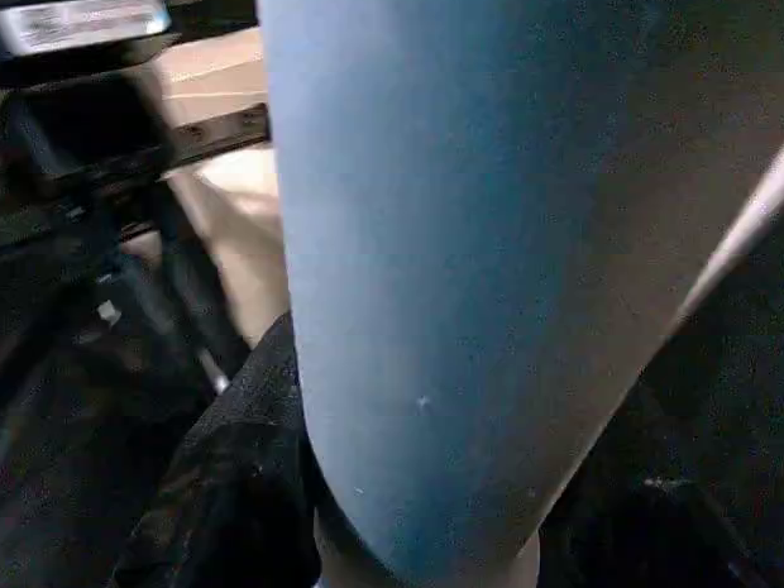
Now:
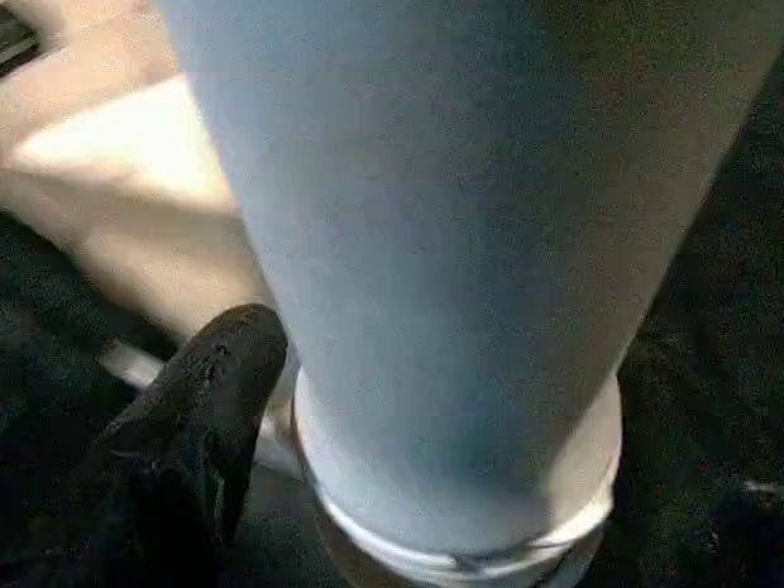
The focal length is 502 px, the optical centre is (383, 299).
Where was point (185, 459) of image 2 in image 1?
on the gripper
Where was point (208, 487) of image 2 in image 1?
on the gripper
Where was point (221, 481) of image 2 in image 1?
on the gripper
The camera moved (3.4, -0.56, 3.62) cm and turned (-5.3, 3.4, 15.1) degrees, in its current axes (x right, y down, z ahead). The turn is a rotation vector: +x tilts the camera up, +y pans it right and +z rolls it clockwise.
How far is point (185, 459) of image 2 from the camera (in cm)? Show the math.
Match in image 1: it moves with the camera, so can't triangulate
Depth ≈ 6.4 cm
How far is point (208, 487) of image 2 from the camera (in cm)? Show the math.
Match in image 1: it moves with the camera, so can't triangulate
Depth ≈ 6.7 cm
